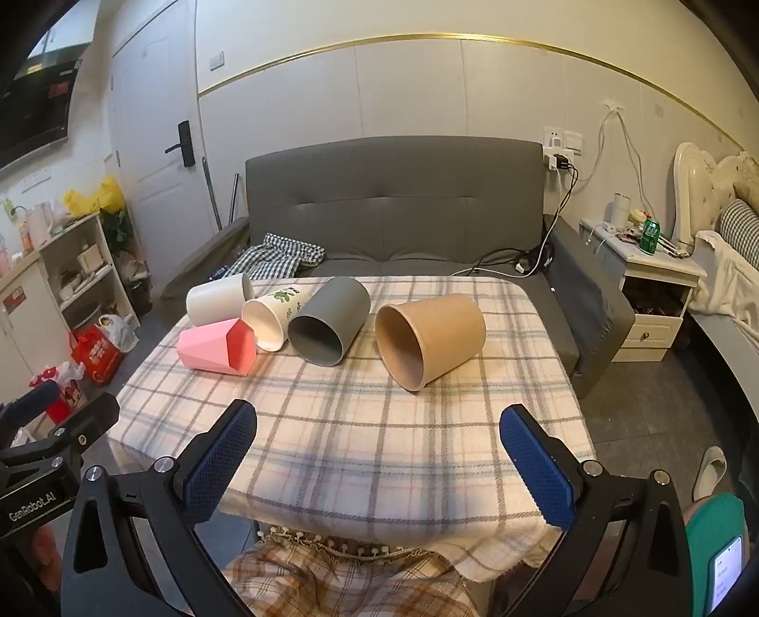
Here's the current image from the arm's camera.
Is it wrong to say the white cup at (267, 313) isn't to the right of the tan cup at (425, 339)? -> no
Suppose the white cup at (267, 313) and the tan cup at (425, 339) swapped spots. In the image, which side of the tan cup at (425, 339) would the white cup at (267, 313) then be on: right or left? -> right
